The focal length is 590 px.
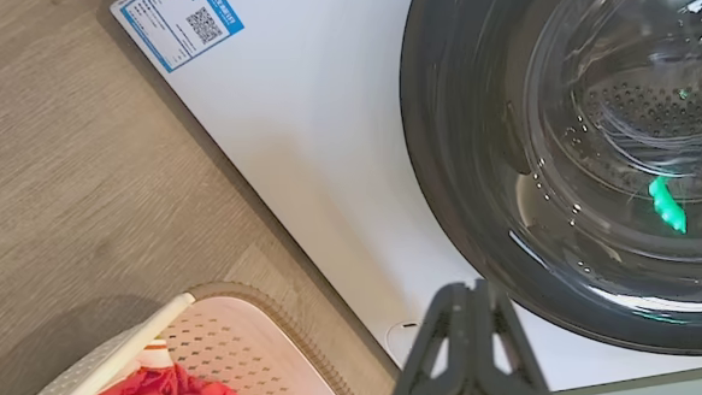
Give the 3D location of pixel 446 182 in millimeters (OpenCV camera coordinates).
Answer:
(84, -13, 521)

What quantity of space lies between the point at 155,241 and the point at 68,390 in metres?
0.25

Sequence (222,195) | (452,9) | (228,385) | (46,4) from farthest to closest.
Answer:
(222,195)
(46,4)
(228,385)
(452,9)

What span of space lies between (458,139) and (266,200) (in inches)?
10.58

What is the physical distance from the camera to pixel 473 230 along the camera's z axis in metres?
0.54

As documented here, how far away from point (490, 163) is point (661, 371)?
1.111 feet

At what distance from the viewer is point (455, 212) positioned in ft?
1.75

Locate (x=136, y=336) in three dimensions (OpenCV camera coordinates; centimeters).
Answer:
(-12.3, 8.2, 37.8)

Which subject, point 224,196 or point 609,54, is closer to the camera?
point 609,54

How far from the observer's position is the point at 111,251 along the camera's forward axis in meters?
0.57

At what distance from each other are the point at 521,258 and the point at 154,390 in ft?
1.07

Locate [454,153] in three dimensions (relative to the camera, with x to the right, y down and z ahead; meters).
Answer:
(0.088, -0.038, 0.505)

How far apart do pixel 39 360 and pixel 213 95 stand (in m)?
0.28

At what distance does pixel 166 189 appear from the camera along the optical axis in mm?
636

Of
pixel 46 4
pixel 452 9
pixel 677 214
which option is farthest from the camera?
pixel 46 4

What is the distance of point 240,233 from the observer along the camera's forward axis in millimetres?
687

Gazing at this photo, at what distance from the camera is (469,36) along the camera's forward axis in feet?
1.48

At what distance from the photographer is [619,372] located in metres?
0.63

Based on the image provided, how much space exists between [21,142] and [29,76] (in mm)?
64

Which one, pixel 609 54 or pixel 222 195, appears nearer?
pixel 609 54

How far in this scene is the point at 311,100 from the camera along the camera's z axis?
1.897ft

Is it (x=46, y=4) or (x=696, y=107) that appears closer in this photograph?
(x=696, y=107)

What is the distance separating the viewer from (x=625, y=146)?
0.49 m
